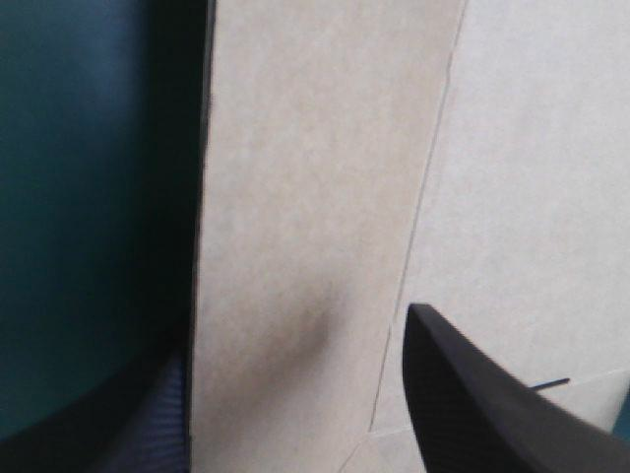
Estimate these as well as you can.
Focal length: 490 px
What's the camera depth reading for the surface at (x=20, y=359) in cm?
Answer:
Roughly 12.4 cm
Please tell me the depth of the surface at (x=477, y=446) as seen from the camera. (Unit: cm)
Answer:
Roughly 7.5 cm
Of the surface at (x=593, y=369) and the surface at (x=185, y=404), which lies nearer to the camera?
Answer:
The surface at (x=185, y=404)
